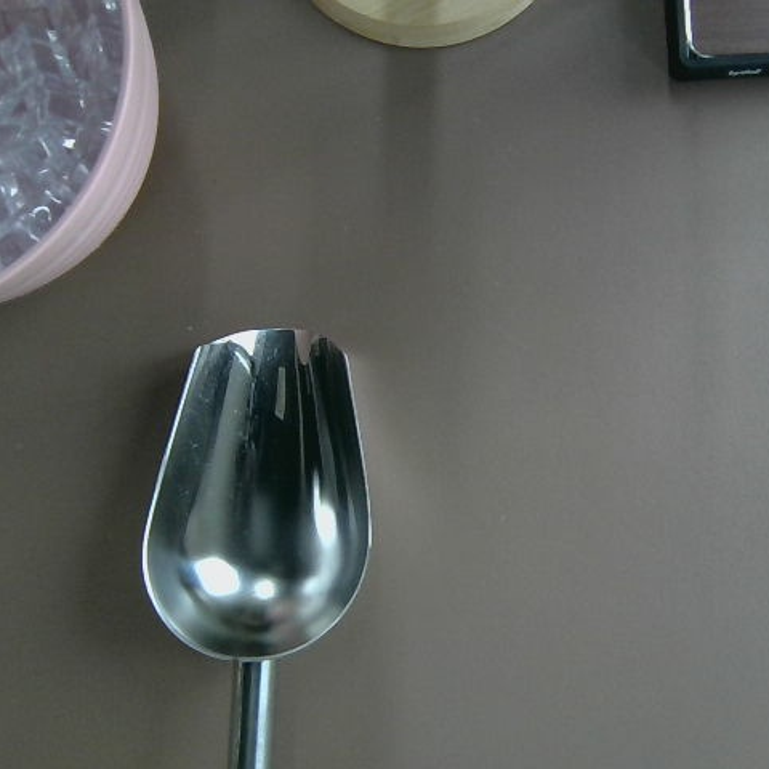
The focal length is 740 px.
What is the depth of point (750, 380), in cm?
36.7
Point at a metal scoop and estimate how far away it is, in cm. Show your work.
Pixel: (257, 513)
Endpoints: (148, 518), (365, 574)
Size in pixels = sqrt((365 - 148)^2 + (574 - 518)^2) = 224 px
True size ≈ 9.8 cm
Distance = focal length * true size / size in pixels = 740 * 9.8 / 224 = 32.4 cm
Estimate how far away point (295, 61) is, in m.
0.36
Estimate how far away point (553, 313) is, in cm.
36.5
